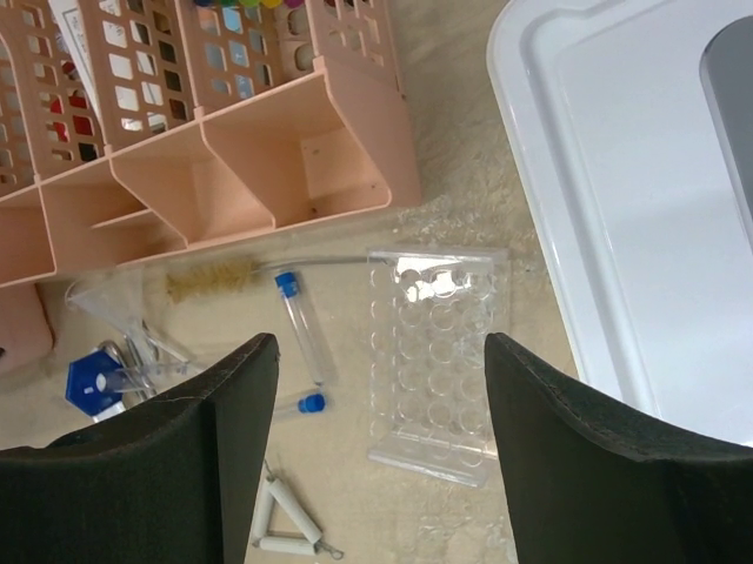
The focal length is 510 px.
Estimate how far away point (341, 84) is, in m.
0.243
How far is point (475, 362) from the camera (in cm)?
31.1
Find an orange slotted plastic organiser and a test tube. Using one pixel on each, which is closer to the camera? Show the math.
Orange slotted plastic organiser: at (239, 143), depth ~ 29.3 cm
Test tube: at (298, 306), depth ~ 36.9 cm
Comparison: 29.3 < 36.9
Closer: orange slotted plastic organiser
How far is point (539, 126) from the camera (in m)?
0.262
